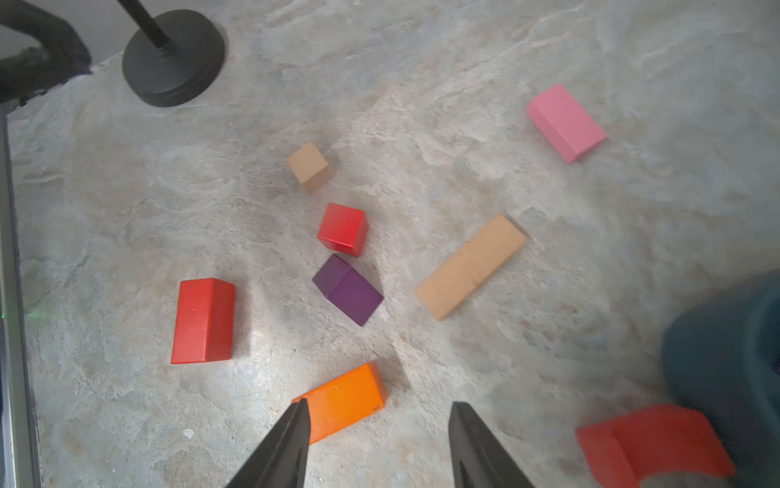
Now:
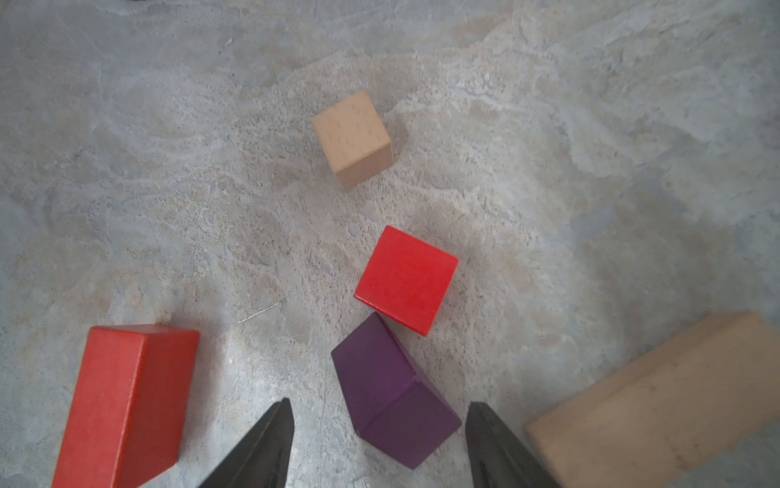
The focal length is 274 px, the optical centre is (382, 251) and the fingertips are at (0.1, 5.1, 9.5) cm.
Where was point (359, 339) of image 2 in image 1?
[325, 266]
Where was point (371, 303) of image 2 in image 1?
[326, 238]
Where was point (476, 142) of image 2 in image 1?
[375, 158]
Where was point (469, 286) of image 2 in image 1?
[380, 231]
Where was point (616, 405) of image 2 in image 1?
[446, 265]
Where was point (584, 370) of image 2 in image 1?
[439, 259]
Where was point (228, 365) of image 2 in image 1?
[255, 299]
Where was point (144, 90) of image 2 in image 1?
[181, 158]
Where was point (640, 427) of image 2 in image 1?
[458, 272]
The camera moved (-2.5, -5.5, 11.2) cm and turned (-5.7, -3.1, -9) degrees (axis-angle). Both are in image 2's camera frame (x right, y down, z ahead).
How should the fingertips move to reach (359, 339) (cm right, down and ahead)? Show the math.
Match in image 1: (325, 266)
Lens distortion: small
With the camera's turn undone = (325, 266) rotated by (5.7, 3.1, 9) degrees = (341, 231)
Shift in y = 231 - 339 = -108 px
Pixels from centre = 231 - 251 = -20 px
Depth = (focal length × move down - pixels from centre × move ahead) / shift = (274 × (-5.5) - (-20) × 11.2) / (-108) = (-1507 - (-224)) / (-108) = -1283 / (-108) = 11.9 cm
Right of the camera ≈ -1.0 cm
Down from the camera ≈ 3.6 cm
From the fingertips = (right, down, depth) - fingertips = (-1.0, 3.6, 11.9) - (0.1, 5.1, 9.5) = (-1.1, -1.5, 2.4) cm
Between the fingers? no
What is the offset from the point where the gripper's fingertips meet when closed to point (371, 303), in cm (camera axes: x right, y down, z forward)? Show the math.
Match in image 1: (326, 238)
Lens distortion: small
With the camera's turn undone = (326, 238) rotated by (5.7, 3.1, 9) degrees = (346, 203)
Shift in y = 203 - 303 = -100 px
Pixels from centre = 203 - 251 = -48 px
Depth = (focal length × move down - pixels from centre × move ahead) / shift = (274 × (-5.5) - (-48) × 11.2) / (-100) = (-1507 - (-537.6)) / (-100) = -969.4 / (-100) = 9.7 cm
Right of the camera = (x - centre x) × depth / focal length = (371 - 382) × 9.7 / 274 = -0.4 cm
Down from the camera = (y - centre y) × depth / focal length = (303 - 251) × 9.7 / 274 = 1.8 cm
From the fingertips = (right, down, depth) - fingertips = (-0.4, 1.8, 9.7) - (0.1, 5.1, 9.5) = (-0.5, -3.3, 0.2) cm
Between the fingers? no
